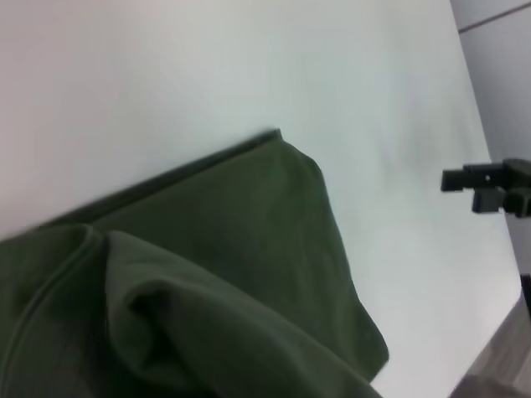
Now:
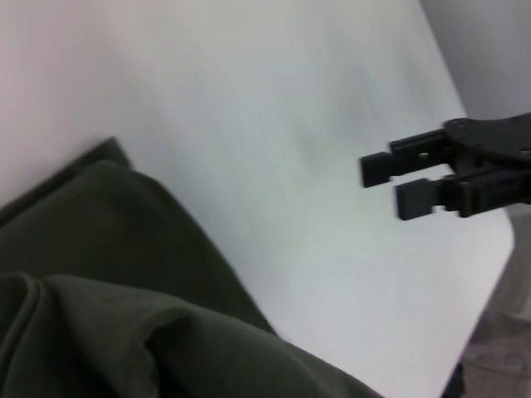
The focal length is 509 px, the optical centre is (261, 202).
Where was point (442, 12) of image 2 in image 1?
[489, 97]
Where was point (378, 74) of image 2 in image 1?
[438, 131]
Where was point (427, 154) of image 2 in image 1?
[489, 178]
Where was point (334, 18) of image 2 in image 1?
[413, 82]
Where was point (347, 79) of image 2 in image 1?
[417, 128]
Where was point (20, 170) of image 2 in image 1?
[227, 131]
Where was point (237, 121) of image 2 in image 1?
[344, 137]
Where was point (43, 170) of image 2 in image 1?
[238, 135]
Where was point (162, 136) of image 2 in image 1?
[301, 134]
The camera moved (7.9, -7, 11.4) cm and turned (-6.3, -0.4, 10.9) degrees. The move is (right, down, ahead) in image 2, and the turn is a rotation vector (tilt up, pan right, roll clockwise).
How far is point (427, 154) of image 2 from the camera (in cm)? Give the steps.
Match in image 1: (489, 178)
Lens distortion: small
With the camera's turn undone = (489, 178) rotated by (6.3, 0.4, -10.9) degrees = (483, 77)
Parallax in y = 77 - 154 = -77 px
Pixels from centre = 77 - 202 = -125 px
Depth = (focal length * move down - pixels from centre * move ahead) / parallax = (509 * (-7) - (-125) * 11.4) / (-77) = (-3563 - (-1425)) / (-77) = -2138 / (-77) = 27.8 cm
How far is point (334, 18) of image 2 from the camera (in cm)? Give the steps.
Match in image 1: (413, 82)
Lens distortion: small
With the camera's turn undone = (413, 82) rotated by (6.3, 0.4, -10.9) degrees = (391, -7)
Parallax in x = 391 - 334 = 57 px
Pixels from centre = 391 - 261 = 130 px
Depth = (focal length * move right - pixels from centre * move ahead) / parallax = (509 * 7.9 - 130 * 11.4) / 57 = (4021.1 - 1482) / 57 = 2539.1 / 57 = 44.5 cm
